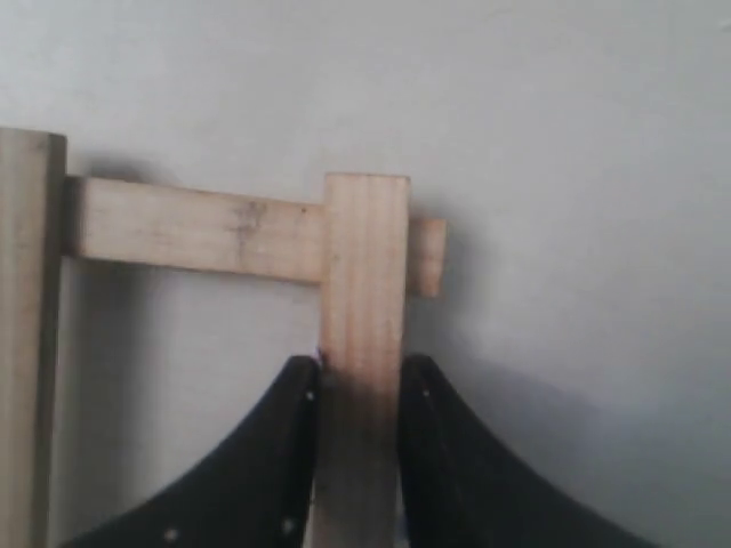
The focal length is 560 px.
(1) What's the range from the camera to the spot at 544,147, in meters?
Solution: 0.135
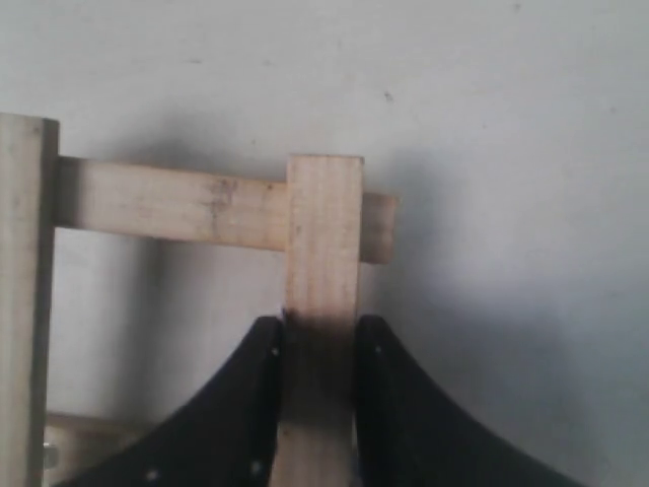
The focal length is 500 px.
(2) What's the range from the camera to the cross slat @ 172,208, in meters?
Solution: 0.113
